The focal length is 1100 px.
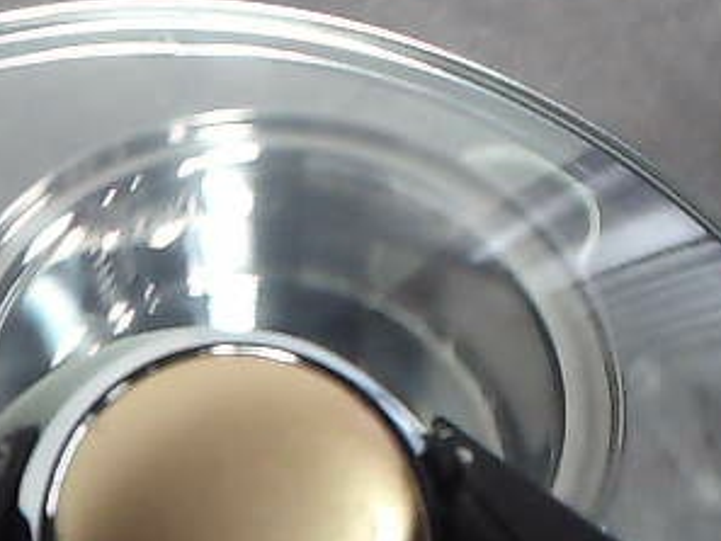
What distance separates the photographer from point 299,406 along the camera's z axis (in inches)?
4.33

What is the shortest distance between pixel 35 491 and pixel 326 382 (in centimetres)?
3.2

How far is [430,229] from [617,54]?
518 millimetres

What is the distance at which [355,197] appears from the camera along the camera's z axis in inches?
7.87

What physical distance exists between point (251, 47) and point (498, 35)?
1.662ft

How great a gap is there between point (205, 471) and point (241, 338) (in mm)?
17

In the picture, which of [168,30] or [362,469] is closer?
[362,469]

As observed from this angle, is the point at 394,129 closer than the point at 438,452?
No

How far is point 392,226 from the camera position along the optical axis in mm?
200

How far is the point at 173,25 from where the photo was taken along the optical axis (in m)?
0.204

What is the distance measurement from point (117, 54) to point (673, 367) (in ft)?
0.370

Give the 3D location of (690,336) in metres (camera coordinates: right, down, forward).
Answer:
(0.055, 0.011, 0.194)

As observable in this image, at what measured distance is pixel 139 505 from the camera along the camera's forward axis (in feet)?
0.338

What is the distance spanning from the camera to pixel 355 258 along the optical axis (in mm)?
200

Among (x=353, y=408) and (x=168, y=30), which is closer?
(x=353, y=408)

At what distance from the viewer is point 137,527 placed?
0.335ft

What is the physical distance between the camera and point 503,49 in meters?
0.683

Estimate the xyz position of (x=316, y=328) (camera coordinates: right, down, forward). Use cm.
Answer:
(-0.8, 1.0, 19.6)

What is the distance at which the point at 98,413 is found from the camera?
10.9 centimetres

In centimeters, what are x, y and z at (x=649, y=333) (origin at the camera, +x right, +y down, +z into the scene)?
(4.9, 1.1, 19.5)
